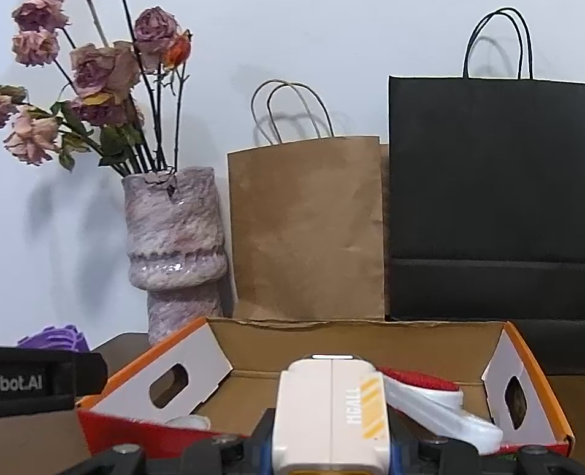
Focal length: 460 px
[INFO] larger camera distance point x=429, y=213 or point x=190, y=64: point x=190, y=64
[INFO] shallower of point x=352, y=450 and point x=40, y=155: point x=352, y=450
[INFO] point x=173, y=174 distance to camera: 21 inches
